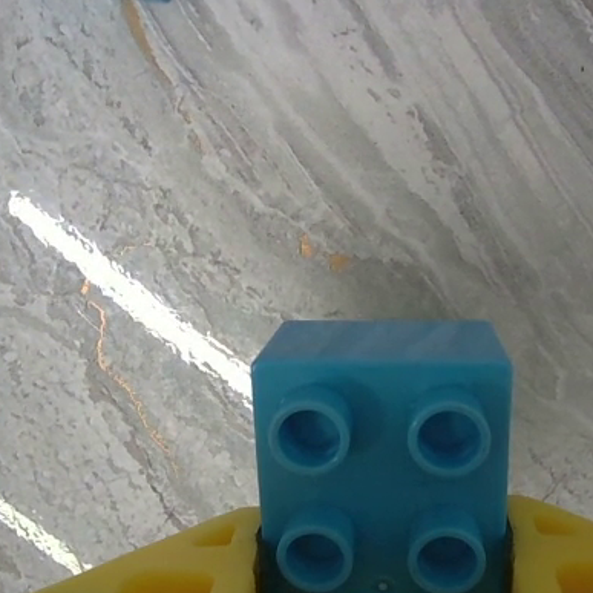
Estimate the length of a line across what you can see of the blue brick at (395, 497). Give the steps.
Actual span ≈ 3.0 cm
Opposite edges: (261, 497), (506, 497)
Span in the image = 506 - 261 = 245 px
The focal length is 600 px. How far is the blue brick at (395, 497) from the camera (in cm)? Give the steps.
Distance from the camera = focal length · actual span / span in the image = 600 · 3.0 / 245 = 7.3 cm
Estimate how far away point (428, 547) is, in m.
0.074
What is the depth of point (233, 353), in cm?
13.6
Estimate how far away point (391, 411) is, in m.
0.072
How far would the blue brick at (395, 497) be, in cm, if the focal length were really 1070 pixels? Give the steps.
Distance from the camera = focal length · actual span / span in the image = 1070 · 3.0 / 245 = 13.1 cm
